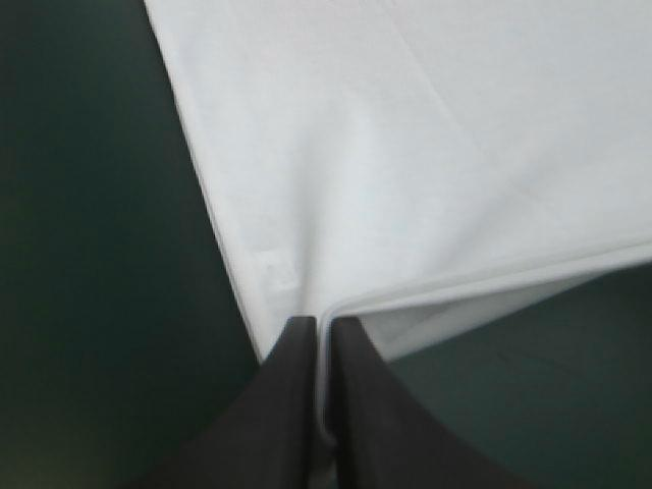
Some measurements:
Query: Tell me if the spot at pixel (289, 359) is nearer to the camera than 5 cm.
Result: No
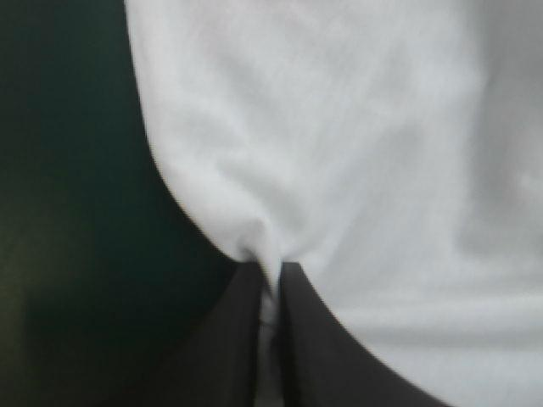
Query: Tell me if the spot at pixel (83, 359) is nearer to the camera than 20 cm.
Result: Yes
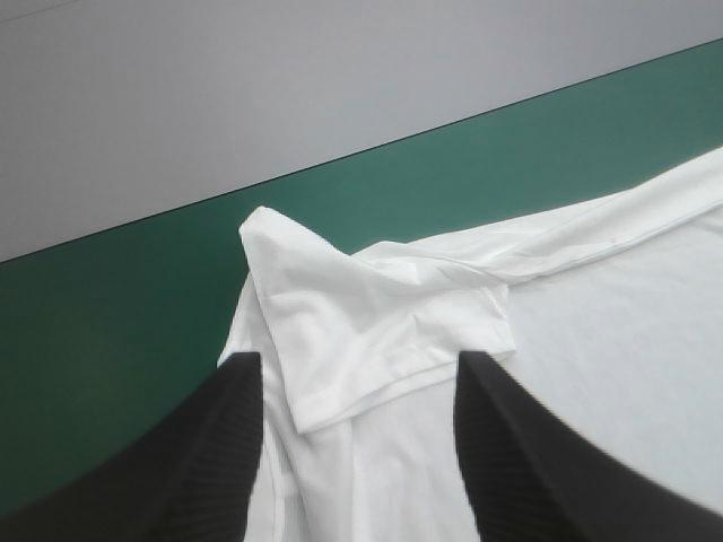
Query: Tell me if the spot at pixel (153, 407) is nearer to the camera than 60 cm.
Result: Yes
